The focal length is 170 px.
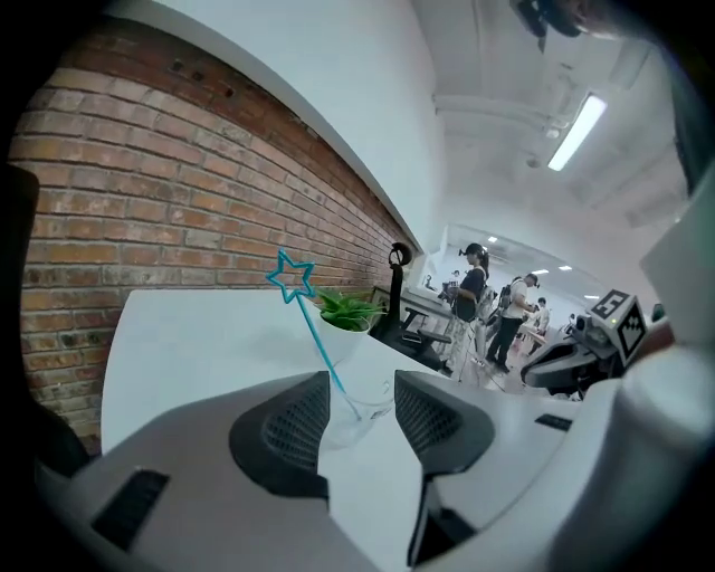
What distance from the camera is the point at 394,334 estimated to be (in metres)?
1.205

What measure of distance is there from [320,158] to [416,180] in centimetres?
106.1

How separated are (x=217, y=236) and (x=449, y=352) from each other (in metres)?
2.151

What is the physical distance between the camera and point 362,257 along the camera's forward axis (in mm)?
1322

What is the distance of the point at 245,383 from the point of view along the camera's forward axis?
21.5 cm

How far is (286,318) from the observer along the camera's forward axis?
47.9 cm

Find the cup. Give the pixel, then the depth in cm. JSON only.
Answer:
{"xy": [369, 407], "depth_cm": 15.4}

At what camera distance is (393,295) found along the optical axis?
118.3cm

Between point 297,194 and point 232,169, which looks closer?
point 232,169

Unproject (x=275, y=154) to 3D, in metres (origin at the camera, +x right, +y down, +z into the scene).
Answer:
(-0.314, -0.494, 0.495)

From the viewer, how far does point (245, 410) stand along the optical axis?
61 millimetres

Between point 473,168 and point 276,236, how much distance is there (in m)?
3.394

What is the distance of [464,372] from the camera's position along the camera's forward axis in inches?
73.37

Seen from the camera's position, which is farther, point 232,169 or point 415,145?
point 415,145

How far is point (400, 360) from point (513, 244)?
11.427ft

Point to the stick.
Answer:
(316,339)

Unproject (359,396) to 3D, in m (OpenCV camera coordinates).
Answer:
(-0.001, 0.197, 0.273)

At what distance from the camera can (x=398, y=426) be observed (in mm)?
224
